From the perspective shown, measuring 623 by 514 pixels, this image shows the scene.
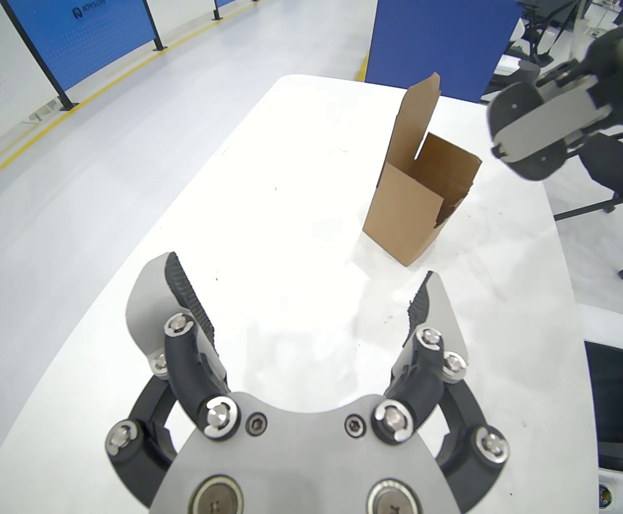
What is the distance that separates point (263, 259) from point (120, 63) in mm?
3649

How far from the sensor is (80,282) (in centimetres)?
105.5

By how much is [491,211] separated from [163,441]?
468 millimetres

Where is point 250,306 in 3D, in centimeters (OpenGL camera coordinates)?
(-6.3, -5.1, -28.0)

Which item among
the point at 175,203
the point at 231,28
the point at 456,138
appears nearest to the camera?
the point at 175,203

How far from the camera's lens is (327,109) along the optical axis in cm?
50.9

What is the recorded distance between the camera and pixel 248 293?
0.948 ft

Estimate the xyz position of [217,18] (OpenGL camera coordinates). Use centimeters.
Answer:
(-128.9, 367.0, -322.3)

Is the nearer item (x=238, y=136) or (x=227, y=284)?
(x=227, y=284)

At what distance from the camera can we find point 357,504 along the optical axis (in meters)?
0.047

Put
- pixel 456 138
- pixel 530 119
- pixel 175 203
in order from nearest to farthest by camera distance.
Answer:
pixel 530 119 → pixel 175 203 → pixel 456 138

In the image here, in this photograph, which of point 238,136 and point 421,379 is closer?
point 421,379

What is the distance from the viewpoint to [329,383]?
0.237 meters

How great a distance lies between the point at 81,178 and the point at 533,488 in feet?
7.199

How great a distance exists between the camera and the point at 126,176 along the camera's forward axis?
4.676ft

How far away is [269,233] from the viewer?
336 millimetres

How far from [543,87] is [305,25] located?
13.955 ft

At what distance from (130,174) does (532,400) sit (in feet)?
6.351

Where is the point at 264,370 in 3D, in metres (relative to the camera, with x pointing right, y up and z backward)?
(-0.041, -0.112, -0.243)

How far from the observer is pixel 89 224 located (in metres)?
1.228

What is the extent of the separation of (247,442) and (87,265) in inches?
58.54

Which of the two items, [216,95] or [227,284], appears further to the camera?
[216,95]

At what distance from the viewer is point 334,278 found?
299mm
